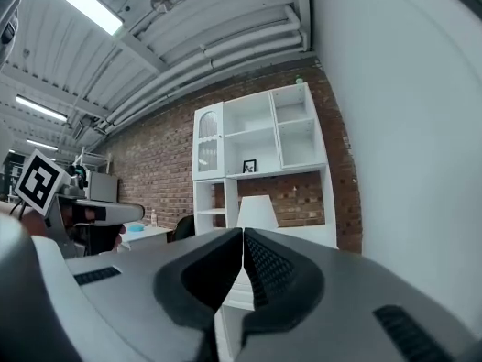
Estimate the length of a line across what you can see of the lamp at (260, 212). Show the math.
Real size ≈ 17.8 cm
Endpoints: (239, 212), (274, 212)
Apparent size = 274 − 239 = 35 px
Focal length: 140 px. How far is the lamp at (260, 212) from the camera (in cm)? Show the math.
Distance = focal length × real size / apparent size = 140 × 17.8 / 35 = 71.2 cm
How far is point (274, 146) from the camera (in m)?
1.163
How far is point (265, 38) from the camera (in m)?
1.152
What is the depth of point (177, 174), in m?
1.549
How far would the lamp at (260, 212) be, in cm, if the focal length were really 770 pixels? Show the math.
Distance = focal length × real size / apparent size = 770 × 17.8 / 35 = 391.6 cm
